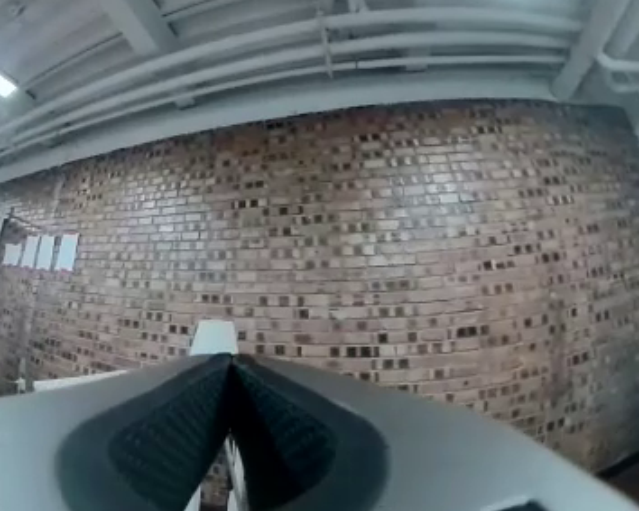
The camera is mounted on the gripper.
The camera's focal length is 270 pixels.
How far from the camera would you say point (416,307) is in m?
1.29 m.
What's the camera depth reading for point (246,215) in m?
1.40 m.
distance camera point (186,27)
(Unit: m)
1.21 m.
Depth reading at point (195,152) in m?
1.49 m.
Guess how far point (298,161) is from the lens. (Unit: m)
1.45 m.
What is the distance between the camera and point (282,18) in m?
1.31 m.
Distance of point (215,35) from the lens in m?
1.32 m.
